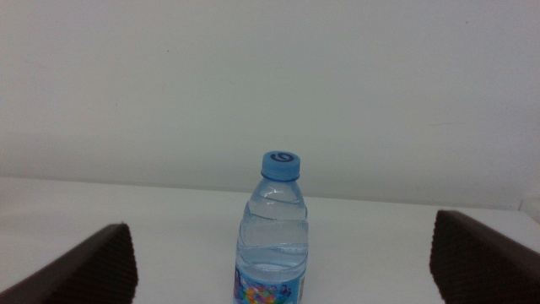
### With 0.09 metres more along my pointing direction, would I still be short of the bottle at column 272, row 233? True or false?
True

